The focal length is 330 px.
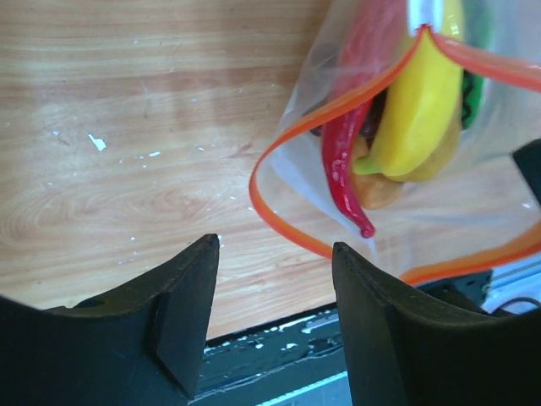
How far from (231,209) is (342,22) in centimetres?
19.4

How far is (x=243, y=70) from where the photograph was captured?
0.272m

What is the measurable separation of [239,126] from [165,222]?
108 millimetres

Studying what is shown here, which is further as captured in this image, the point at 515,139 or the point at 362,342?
the point at 515,139

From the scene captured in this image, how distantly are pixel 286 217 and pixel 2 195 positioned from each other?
9.30 inches

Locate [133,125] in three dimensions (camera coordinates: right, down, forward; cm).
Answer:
(-11.2, -6.3, 25.8)

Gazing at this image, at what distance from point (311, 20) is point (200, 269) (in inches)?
9.68

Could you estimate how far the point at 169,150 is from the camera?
0.275 m

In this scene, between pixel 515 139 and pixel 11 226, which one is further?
pixel 515 139

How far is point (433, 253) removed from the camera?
17.31 inches

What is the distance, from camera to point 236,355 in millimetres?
385

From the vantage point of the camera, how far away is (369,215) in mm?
376

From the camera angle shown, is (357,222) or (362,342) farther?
(357,222)

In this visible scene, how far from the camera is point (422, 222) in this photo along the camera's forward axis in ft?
1.350

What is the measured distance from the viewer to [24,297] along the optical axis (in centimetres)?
27.7

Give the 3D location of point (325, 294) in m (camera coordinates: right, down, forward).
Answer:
(0.061, 0.107, 0.399)

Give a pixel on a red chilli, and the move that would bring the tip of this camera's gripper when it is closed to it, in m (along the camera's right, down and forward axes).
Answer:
(347, 161), offset (0.044, -0.046, 0.050)

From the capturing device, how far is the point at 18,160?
23.9 centimetres
